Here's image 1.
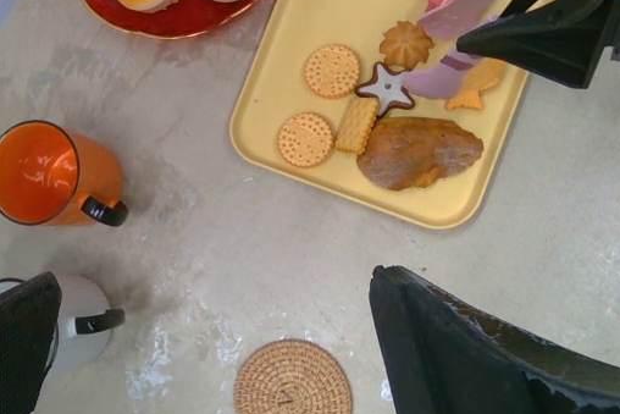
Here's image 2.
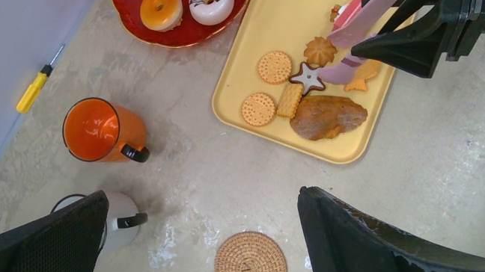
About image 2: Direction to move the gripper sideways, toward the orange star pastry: right.
